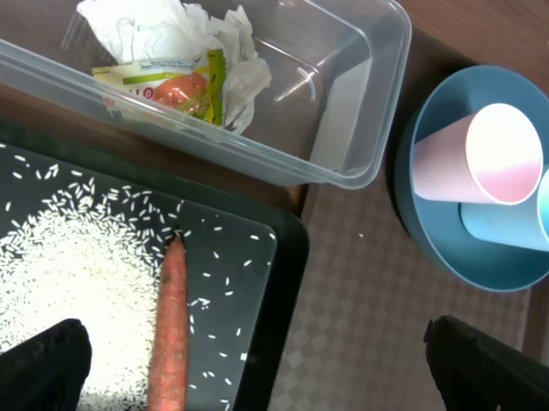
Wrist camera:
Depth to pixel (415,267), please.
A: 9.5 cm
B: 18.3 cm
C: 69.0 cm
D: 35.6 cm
D
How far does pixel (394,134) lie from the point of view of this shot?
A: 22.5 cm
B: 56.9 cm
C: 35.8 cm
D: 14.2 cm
C
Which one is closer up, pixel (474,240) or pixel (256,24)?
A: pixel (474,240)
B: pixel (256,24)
B
